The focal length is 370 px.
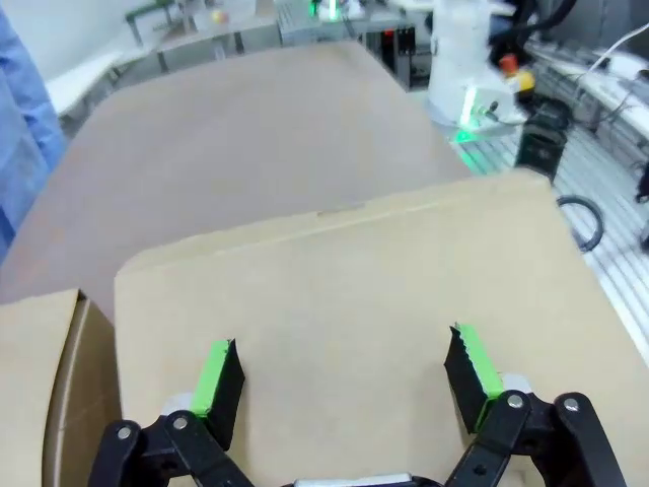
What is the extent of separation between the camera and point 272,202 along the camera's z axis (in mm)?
362

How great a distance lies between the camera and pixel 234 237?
18.6cm

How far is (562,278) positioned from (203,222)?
1.016ft

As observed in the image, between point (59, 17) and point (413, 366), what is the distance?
10.683 feet

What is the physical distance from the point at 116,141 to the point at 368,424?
22.54 inches

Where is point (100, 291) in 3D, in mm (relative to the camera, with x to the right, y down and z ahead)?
(-211, 40, 302)

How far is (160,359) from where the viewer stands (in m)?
0.147

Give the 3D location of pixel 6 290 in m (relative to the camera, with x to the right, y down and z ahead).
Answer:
(-0.376, 0.049, 0.316)

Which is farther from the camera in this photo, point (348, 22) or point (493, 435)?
point (348, 22)

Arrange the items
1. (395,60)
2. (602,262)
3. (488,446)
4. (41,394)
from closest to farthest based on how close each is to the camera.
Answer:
(488,446)
(41,394)
(602,262)
(395,60)

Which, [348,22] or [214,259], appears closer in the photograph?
[214,259]

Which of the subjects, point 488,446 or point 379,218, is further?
point 379,218

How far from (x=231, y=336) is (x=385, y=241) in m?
0.085

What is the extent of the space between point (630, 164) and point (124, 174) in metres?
0.934

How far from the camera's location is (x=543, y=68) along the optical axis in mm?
756

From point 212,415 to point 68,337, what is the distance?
12.9 centimetres

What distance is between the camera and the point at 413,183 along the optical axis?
1.198ft

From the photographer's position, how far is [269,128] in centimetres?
46.7

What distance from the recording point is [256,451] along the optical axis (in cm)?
12.2

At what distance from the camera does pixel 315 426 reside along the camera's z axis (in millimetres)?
127

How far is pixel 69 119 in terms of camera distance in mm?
892

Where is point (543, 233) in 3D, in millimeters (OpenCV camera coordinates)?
(120, -8, 178)

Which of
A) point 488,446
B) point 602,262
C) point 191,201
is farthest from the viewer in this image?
point 602,262
